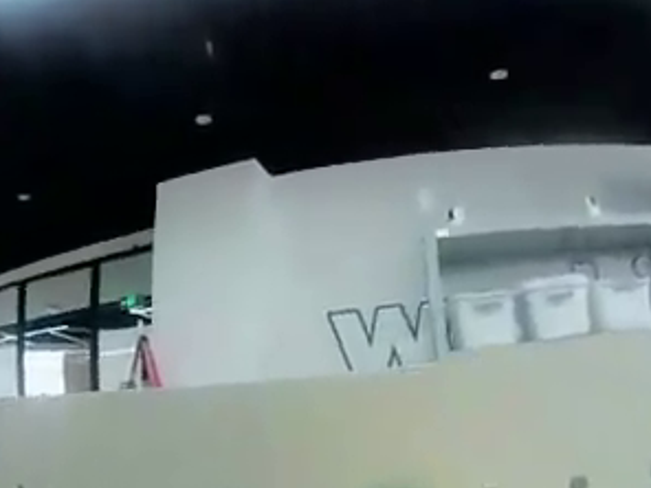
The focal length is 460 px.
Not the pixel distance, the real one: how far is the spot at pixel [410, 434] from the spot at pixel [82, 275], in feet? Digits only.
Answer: 14.7
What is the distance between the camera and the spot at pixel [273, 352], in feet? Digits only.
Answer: 8.8
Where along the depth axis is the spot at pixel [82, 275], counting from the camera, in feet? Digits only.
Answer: 12.9
